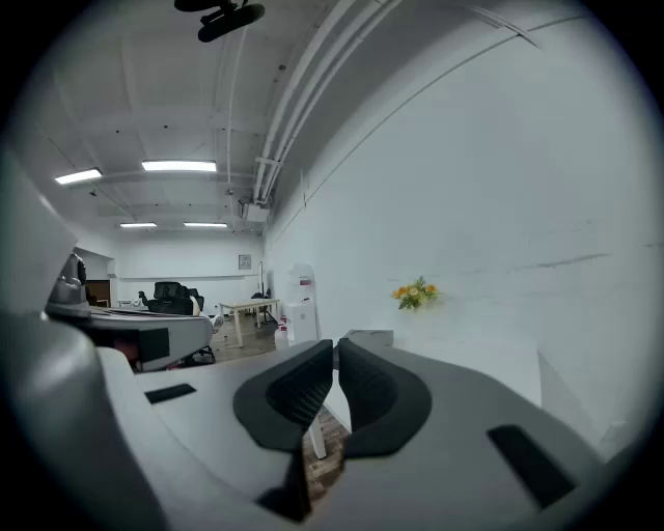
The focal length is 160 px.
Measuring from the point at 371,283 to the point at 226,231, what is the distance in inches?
212.69

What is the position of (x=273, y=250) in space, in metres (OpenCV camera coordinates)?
(-1.524, -0.305, 3.718)

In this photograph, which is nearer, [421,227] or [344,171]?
[421,227]

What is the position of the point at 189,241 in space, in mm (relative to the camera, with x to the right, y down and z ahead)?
(-4714, -702, 3973)

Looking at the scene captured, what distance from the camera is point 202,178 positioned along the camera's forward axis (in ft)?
8.024

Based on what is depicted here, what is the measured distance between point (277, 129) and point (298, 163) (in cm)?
92.1

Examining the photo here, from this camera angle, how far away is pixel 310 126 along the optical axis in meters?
1.863

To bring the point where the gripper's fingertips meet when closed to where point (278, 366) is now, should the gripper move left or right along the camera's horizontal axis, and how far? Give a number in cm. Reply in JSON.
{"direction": "left", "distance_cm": 2.1}

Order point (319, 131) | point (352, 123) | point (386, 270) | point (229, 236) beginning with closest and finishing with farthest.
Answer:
1. point (386, 270)
2. point (352, 123)
3. point (319, 131)
4. point (229, 236)

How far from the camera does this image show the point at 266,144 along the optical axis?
1.518 m

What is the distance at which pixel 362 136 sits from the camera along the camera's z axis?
1034mm

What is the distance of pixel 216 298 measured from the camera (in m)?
4.210

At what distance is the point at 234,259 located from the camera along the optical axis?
464.0cm

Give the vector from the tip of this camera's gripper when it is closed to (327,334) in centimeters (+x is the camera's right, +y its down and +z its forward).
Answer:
(-7.4, 69.8, 144.8)

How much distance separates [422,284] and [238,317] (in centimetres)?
287.9

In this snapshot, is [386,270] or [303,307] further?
[303,307]

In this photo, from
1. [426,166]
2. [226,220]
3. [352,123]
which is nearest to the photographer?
[426,166]

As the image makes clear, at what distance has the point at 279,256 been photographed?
3.212m

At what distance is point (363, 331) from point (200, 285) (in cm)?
546.5

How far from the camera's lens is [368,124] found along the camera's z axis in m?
0.964

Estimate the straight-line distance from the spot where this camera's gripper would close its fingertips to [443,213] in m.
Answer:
0.766

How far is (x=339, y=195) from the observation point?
132.7 centimetres

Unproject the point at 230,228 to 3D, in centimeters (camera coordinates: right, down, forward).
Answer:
(-341.7, -112.0, 453.5)

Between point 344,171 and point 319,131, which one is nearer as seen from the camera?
point 344,171

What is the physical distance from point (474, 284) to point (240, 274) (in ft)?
18.197

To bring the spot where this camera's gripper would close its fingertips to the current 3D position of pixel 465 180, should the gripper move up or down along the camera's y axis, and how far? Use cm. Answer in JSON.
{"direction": "up", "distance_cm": 40.3}

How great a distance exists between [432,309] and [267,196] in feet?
10.305
